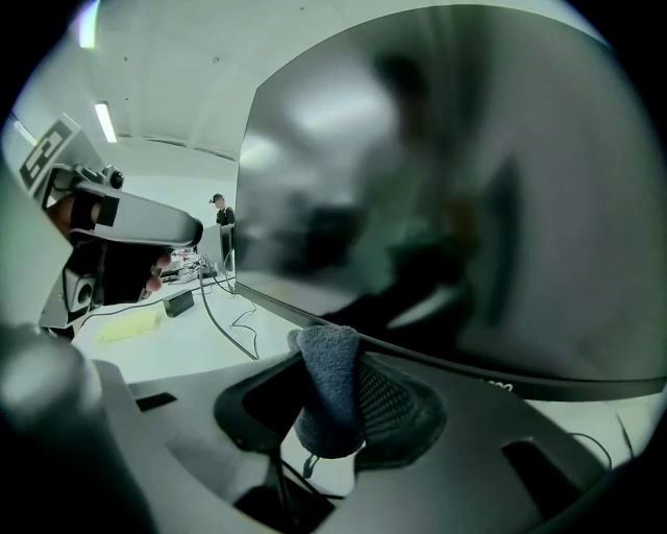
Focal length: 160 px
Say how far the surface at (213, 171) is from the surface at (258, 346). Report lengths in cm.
522.3 cm.
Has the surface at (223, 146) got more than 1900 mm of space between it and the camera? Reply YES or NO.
YES.
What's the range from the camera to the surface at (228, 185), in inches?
144.5 in.
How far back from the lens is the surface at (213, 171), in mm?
3236 mm.
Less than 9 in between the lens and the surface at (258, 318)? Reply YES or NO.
NO.
